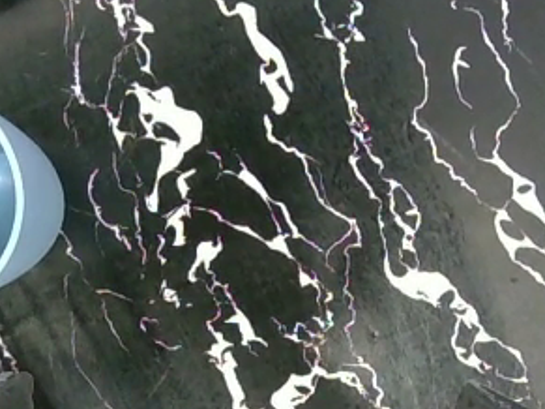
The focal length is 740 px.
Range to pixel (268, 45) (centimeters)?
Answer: 35 cm.
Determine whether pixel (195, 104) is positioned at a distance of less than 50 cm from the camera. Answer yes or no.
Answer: Yes.
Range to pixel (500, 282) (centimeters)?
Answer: 35 cm.
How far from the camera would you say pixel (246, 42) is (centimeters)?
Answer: 35 cm.
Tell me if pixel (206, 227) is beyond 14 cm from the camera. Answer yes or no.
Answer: Yes.
